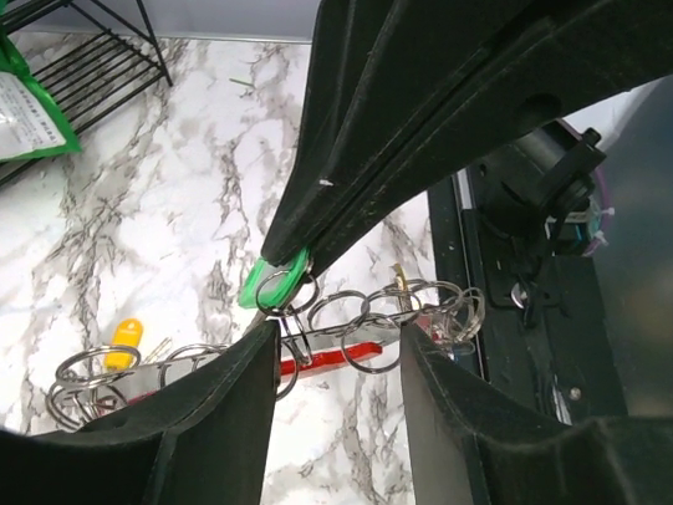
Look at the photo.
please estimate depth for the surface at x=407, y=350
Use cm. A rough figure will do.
14
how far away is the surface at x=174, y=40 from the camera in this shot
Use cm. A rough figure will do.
59
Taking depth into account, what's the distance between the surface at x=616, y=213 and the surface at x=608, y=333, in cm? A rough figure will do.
14
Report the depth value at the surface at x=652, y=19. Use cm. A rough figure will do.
7
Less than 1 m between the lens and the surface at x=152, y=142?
Yes
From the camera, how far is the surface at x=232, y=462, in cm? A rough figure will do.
10
